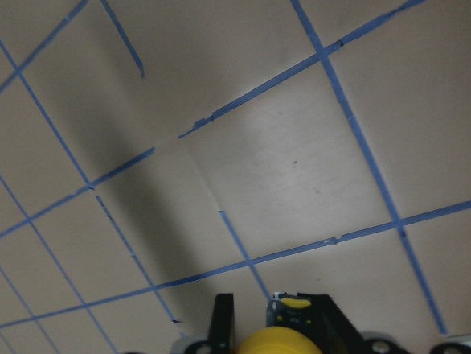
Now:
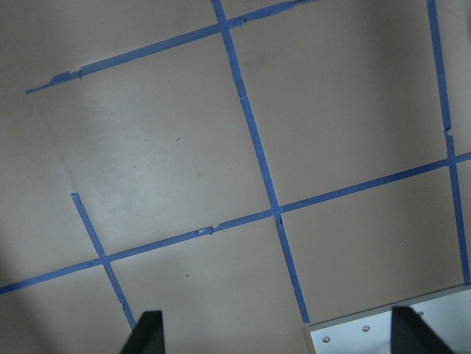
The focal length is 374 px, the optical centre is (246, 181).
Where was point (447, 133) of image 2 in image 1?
out of view
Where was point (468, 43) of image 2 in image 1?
out of view
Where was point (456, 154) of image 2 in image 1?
out of view
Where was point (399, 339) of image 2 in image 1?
on the gripper
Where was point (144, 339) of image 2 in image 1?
on the gripper
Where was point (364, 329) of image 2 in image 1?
out of view
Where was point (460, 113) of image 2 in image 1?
out of view
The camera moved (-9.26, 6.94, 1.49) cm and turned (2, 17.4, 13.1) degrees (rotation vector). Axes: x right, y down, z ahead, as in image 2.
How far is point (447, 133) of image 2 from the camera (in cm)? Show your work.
Same point in image 1: out of view, so can't triangulate
Depth by eye ≈ 47.8 cm
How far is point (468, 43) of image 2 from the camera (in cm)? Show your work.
Same point in image 1: out of view, so can't triangulate
Depth by eye ≈ 44.6 cm
